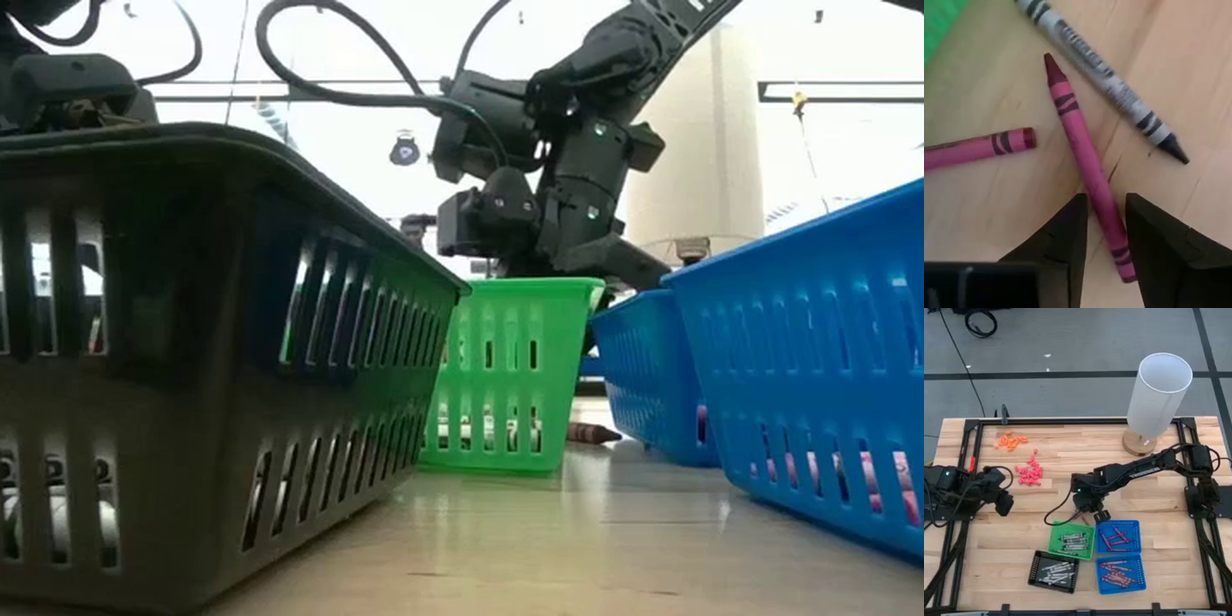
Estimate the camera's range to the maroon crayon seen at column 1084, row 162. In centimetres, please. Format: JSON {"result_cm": 10.1}
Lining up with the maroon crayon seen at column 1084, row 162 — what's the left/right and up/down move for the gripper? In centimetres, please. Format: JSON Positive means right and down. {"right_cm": -0.9, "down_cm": -1.8}
